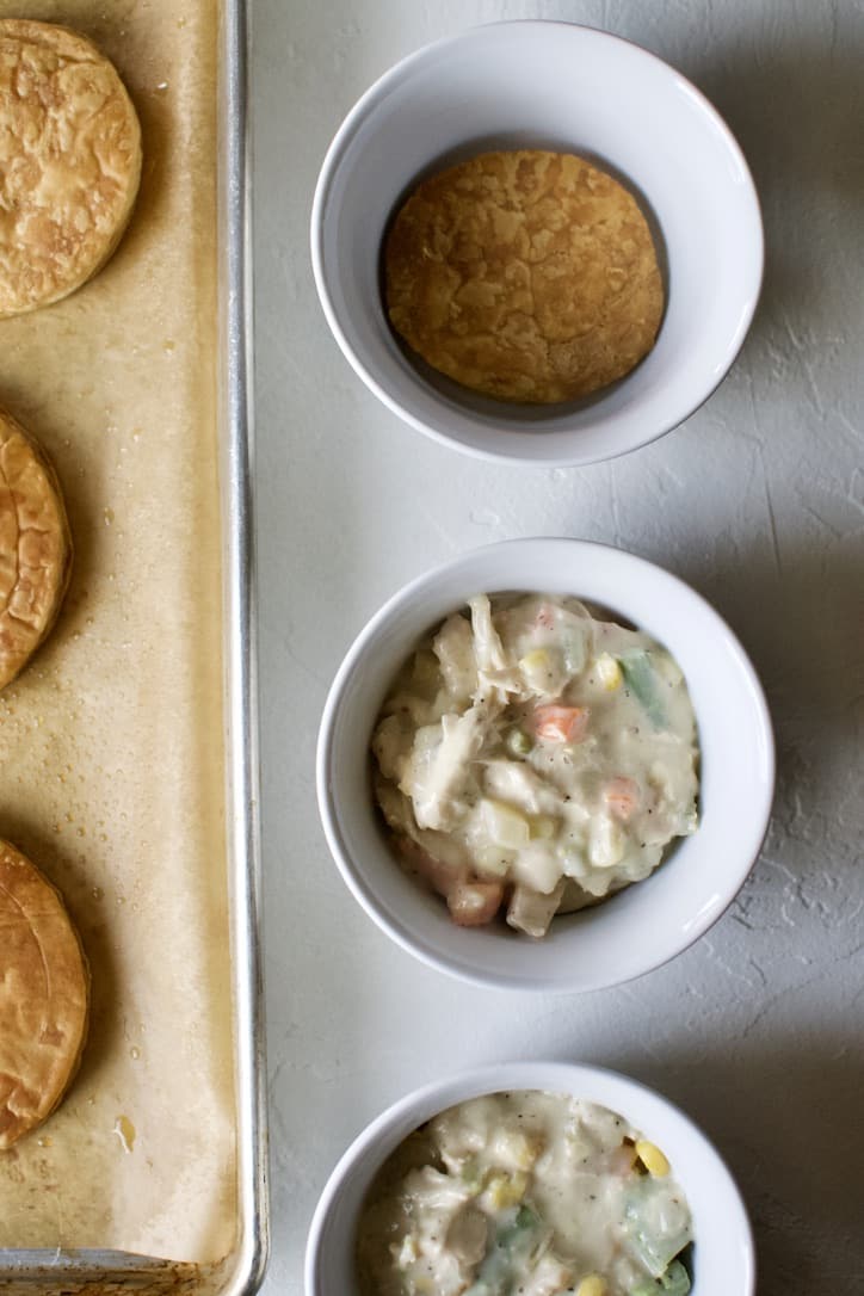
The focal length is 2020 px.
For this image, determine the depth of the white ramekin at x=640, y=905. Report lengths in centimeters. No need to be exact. about 53 centimeters
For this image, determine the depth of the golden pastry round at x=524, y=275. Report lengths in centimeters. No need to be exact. about 55 centimeters
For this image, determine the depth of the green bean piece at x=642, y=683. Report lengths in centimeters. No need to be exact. about 52 centimeters
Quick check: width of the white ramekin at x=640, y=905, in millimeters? about 115 millimeters
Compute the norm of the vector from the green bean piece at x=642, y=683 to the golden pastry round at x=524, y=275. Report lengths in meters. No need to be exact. about 0.12 meters
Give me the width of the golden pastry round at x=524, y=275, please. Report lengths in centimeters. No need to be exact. about 8 centimeters
